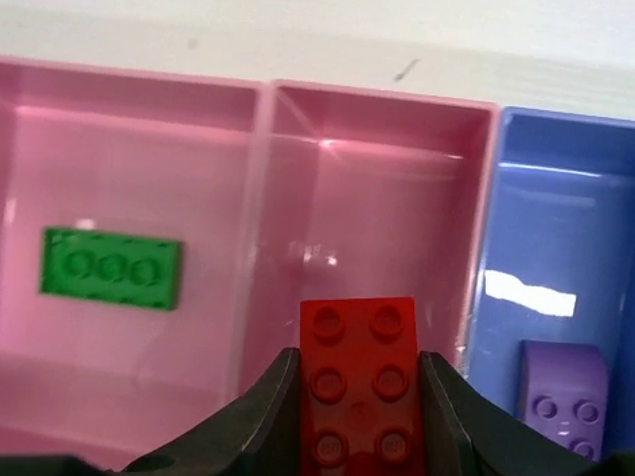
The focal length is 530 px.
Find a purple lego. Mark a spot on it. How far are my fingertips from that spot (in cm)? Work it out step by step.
Where the fingertips would meet: pixel (361, 361), depth ≈ 14.9 cm
Purple lego: pixel (565, 397), depth ≈ 21.2 cm
Forward = object depth - fingertip depth = 21.2 - 14.9 = 6.3 cm
Right of the fingertips ≈ 8.1 cm
Down from the fingertips ≈ 2.4 cm
Straight-line distance = √(forward² + right² + down²) = √(6.3² + 8.1² + 2.4²) = 10.5 cm
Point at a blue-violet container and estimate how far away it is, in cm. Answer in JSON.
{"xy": [604, 225], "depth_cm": 22.6}
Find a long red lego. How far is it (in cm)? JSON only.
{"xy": [365, 426], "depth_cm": 13.0}
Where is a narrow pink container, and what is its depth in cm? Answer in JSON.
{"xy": [363, 186], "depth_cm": 23.6}
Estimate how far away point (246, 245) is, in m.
0.175
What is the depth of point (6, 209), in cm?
25.3
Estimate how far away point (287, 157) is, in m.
0.194
